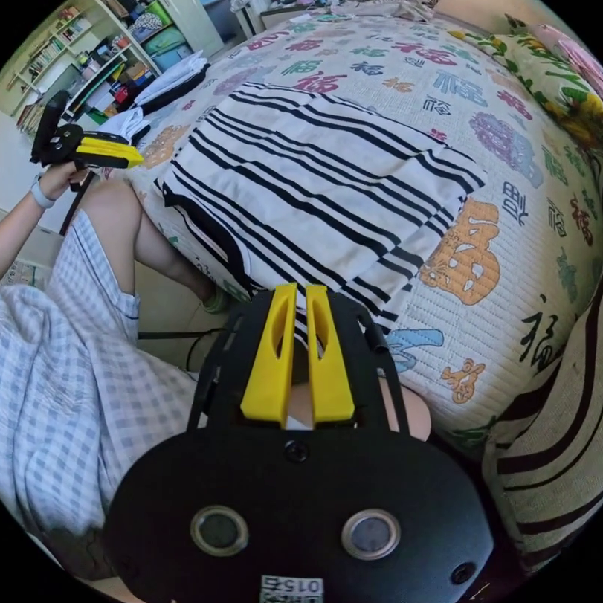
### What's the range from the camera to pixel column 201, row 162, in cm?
34.3 centimeters

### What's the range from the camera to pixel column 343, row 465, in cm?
4.3 centimeters

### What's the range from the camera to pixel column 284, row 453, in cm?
4.6 centimeters

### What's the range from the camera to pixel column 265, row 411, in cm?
6.1 centimeters

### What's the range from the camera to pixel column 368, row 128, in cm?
27.2 centimeters

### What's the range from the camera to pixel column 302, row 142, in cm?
29.7 centimeters

